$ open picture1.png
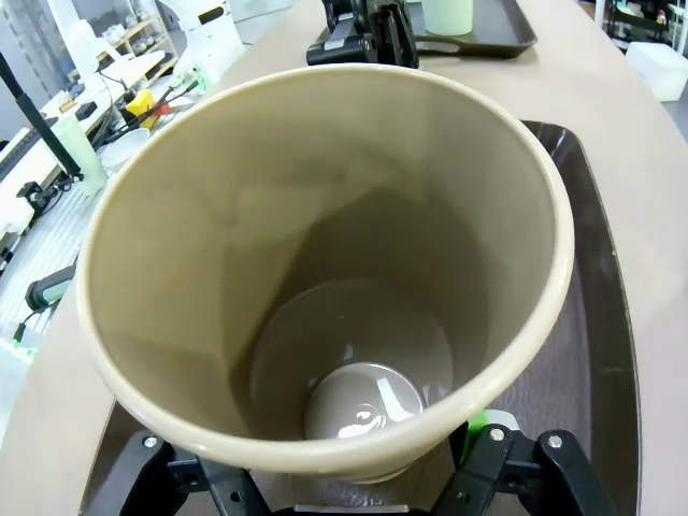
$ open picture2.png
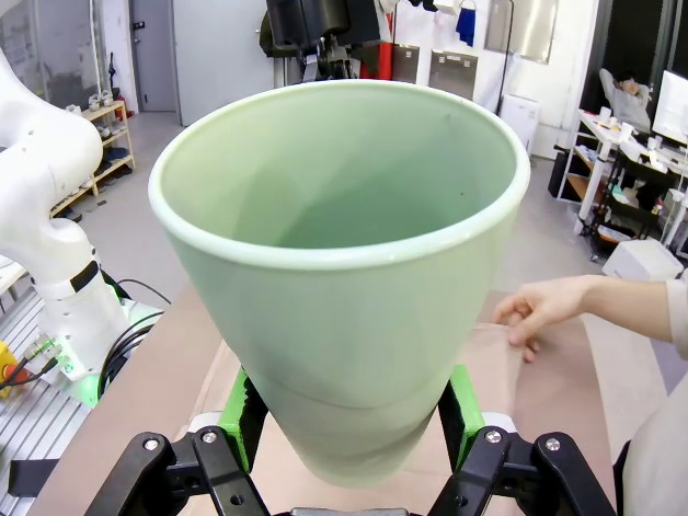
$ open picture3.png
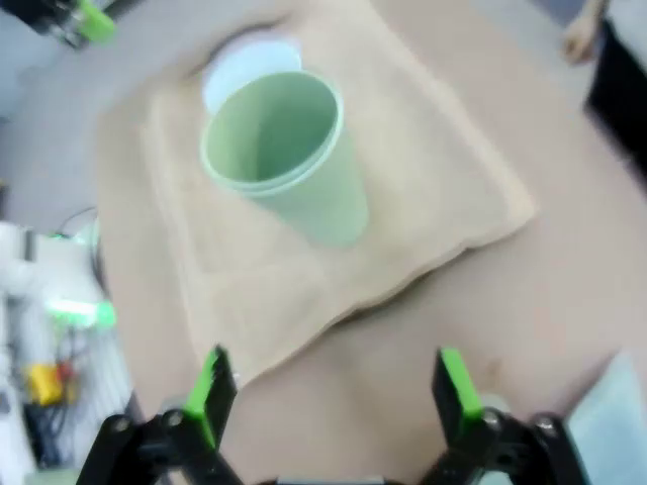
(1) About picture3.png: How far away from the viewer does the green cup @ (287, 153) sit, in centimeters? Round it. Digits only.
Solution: 26
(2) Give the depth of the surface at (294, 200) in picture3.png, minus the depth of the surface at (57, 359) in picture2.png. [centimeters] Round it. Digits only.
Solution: -33
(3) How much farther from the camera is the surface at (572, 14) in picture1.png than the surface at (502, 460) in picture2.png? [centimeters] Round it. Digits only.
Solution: 40
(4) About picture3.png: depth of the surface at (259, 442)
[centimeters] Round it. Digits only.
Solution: 31
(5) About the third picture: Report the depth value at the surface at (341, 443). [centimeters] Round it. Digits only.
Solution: 29
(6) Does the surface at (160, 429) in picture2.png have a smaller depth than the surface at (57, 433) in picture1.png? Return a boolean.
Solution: false
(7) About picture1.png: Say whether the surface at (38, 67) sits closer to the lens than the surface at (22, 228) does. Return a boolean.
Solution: false
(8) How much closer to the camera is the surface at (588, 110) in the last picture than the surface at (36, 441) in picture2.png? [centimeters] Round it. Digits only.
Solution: 15
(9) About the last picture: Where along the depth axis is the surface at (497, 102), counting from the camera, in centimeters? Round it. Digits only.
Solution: 33
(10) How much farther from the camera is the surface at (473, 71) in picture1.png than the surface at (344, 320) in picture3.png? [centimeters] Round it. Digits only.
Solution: 7
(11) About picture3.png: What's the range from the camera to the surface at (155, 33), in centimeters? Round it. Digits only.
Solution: 203
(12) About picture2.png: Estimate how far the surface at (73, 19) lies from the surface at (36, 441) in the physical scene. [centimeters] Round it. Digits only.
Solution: 316
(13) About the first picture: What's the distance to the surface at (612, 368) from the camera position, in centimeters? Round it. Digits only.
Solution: 17
